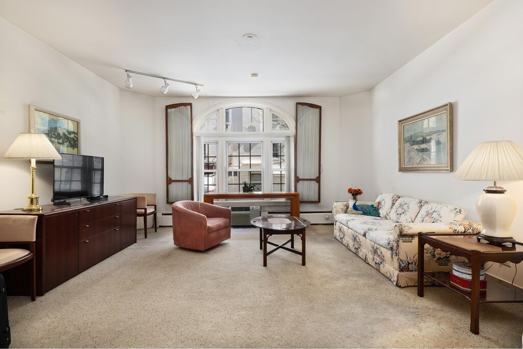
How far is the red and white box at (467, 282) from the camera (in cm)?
222.1
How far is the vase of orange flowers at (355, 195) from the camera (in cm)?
505.1
